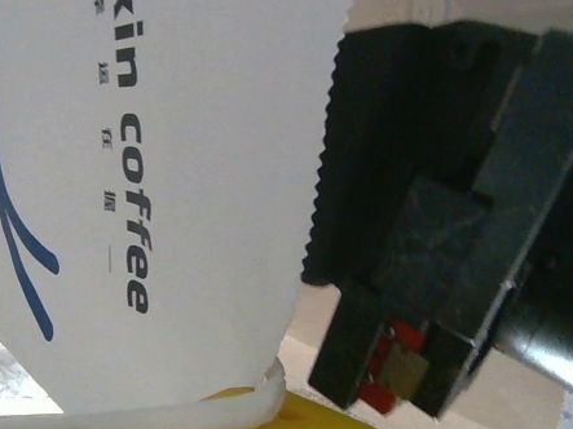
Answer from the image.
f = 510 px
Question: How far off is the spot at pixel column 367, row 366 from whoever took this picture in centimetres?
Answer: 9.2 cm

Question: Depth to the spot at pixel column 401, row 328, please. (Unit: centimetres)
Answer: 8.8 cm

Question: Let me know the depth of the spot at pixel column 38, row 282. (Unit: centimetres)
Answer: 17.1 cm

